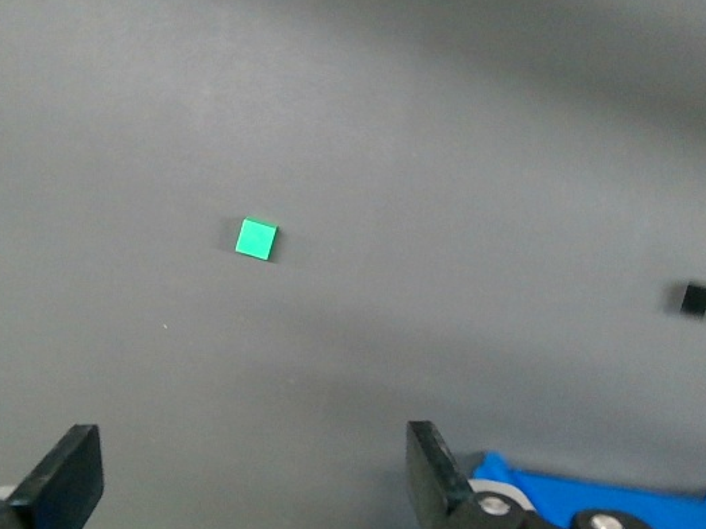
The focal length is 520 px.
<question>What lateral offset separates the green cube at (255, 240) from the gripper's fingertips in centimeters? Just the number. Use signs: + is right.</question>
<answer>-2.7</answer>
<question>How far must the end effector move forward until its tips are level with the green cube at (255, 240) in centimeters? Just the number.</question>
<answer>41.3</answer>
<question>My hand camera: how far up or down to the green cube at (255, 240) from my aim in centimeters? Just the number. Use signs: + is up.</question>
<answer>4.8</answer>
